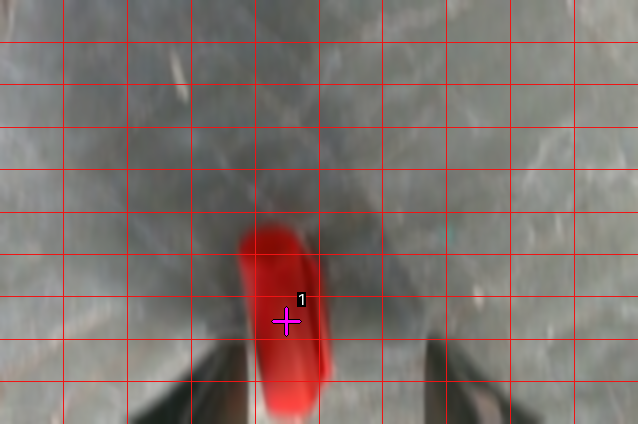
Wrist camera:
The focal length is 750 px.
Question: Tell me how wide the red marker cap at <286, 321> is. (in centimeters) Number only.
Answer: 1.4

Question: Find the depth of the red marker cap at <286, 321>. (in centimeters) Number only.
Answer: 13.9

